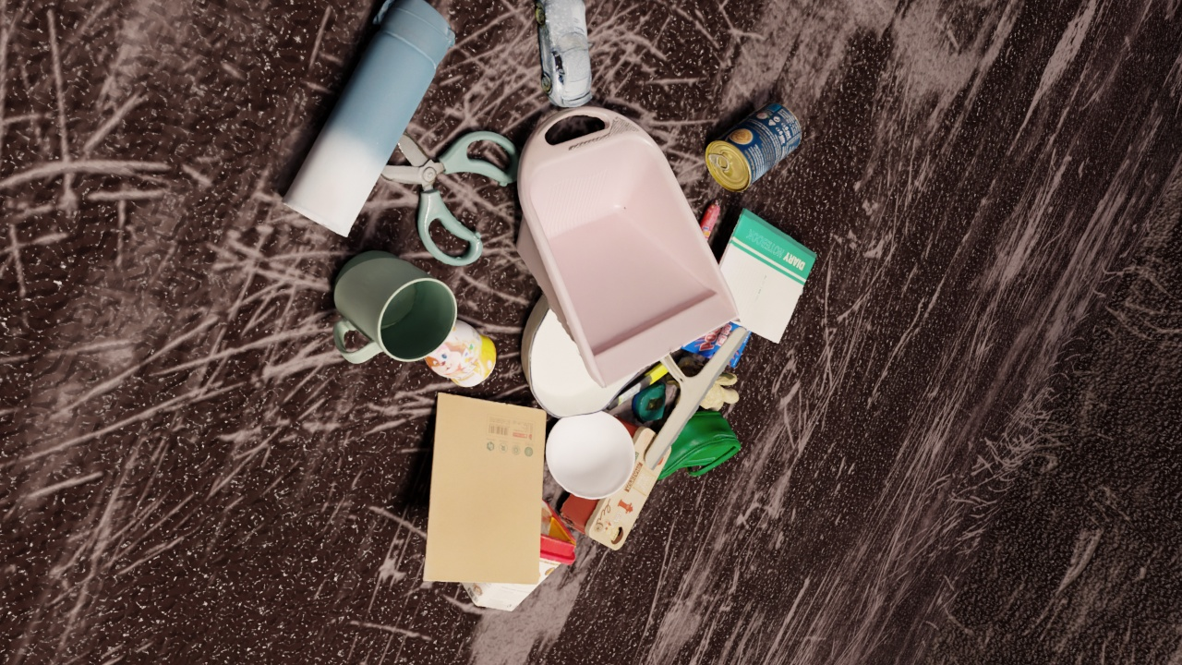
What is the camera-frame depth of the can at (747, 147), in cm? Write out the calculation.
Edges: (712, 177), (794, 115)
True size parallel to the image plane ≈ 13.5 cm
Apparent size = √((794 - 712)² + (177 - 115)²) = 103 px
Focal length ≈ 850 px
Depth = focal length × true size / apparent size = 850 × 13.5 / 103 = 111.4 cm
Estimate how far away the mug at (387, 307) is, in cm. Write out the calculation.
Edges: (334, 305), (456, 305)
True size parallel to the image plane ≈ 11.8 cm
Apparent size = 456 - 334 = 122 px
Depth = focal length × true size / apparent size = 850 × 11.8 / 122 = 82.2 cm
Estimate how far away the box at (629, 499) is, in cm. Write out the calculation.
Edges: (645, 427), (586, 536)
True size parallel to the image plane ≈ 17.5 cm
Apparent size = √((645 - 586)² + (536 - 427)²) = 124 px
Depth = focal length × true size / apparent size = 850 × 17.5 / 124 = 120.0 cm
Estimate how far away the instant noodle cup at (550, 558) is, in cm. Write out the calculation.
Edges: (562, 520), (477, 606)
True size parallel to the image plane ≈ 15.4 cm
Apparent size = √((562 - 477)² + (606 - 520)²) = 121 px
Depth = focal length × true size / apparent size = 850 × 15.4 / 121 = 108.2 cm
